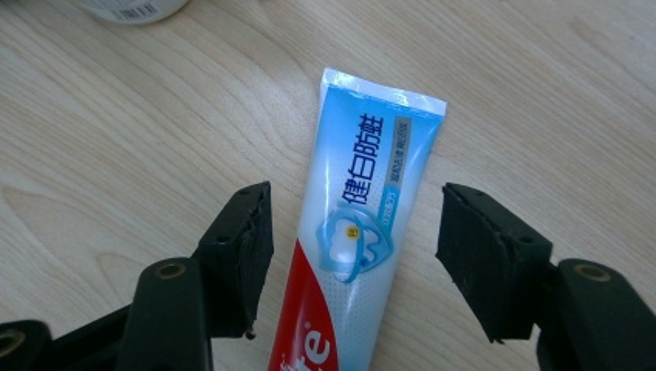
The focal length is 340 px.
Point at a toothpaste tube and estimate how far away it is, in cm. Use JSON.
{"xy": [379, 119], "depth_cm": 14.7}
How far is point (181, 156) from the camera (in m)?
0.159
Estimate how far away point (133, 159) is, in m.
0.159
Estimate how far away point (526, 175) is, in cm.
15.8
